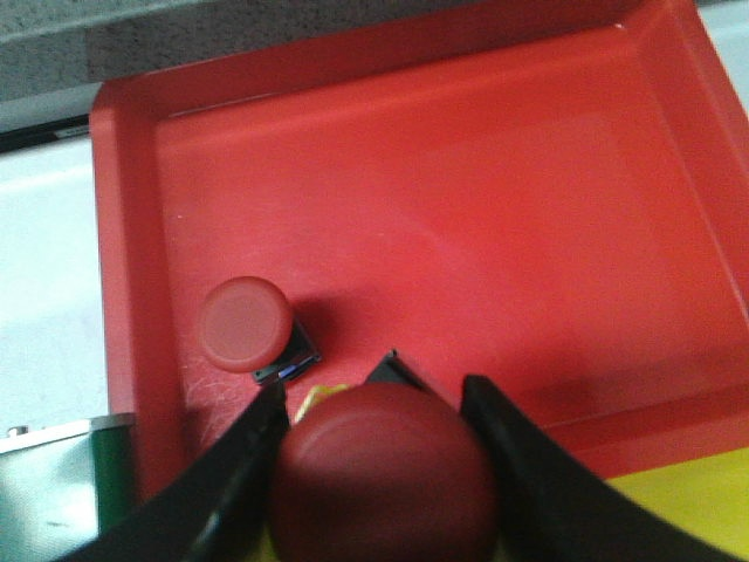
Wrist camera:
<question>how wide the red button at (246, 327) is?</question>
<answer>3.5 cm</answer>
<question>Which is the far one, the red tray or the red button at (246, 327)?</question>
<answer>The red tray</answer>
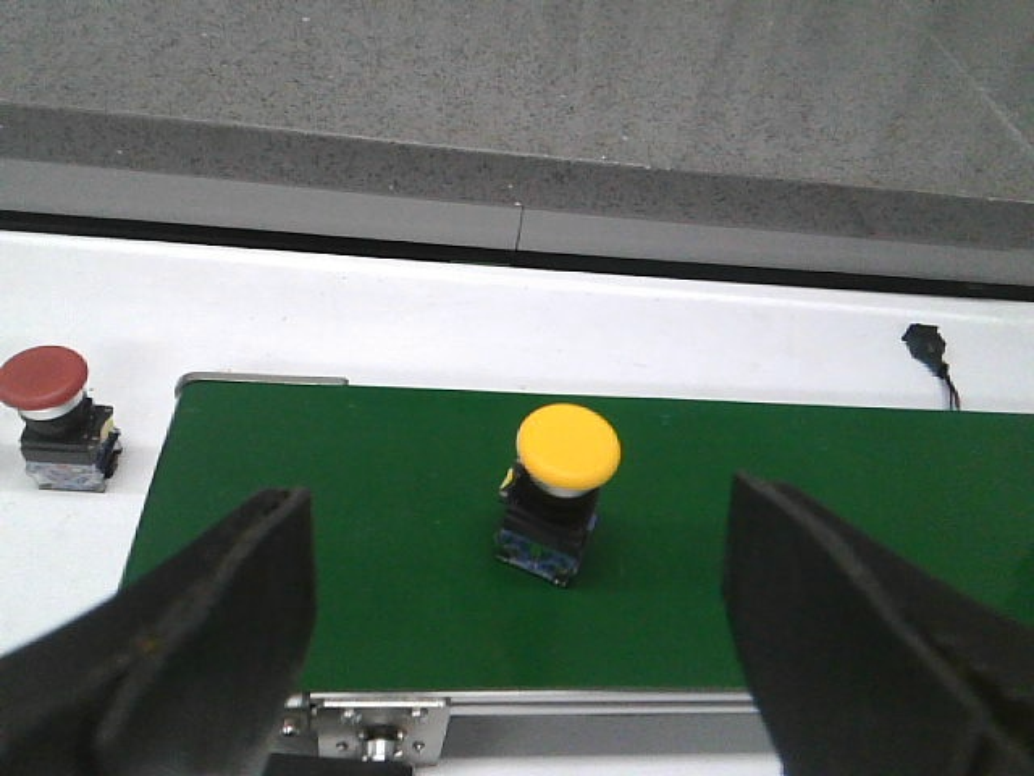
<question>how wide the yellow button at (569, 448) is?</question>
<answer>3.8 cm</answer>
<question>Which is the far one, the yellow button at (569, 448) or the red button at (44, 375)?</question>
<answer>The red button</answer>
